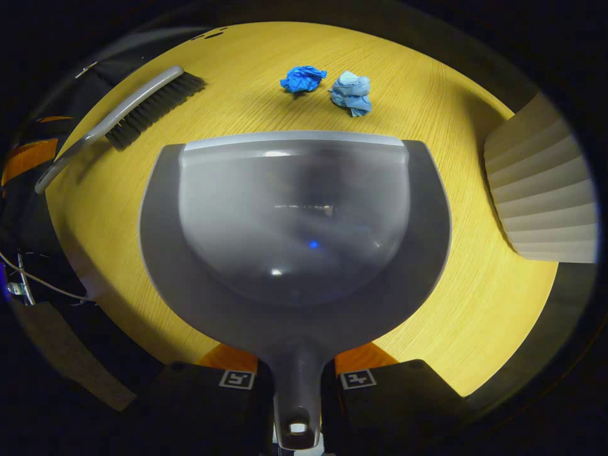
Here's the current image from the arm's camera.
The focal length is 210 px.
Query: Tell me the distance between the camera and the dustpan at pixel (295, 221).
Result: approx. 0.129 m
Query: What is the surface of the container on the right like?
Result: It has ridges running along its side.
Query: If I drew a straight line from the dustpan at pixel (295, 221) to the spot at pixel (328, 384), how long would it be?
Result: approx. 0.105 m
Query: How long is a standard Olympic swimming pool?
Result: 50 metres
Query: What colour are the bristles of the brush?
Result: The brush's bristles are black.
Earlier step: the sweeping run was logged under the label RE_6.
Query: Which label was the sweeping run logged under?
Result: The sweeping run was logged under the label RE_6.
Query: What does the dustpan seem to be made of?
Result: Plastic
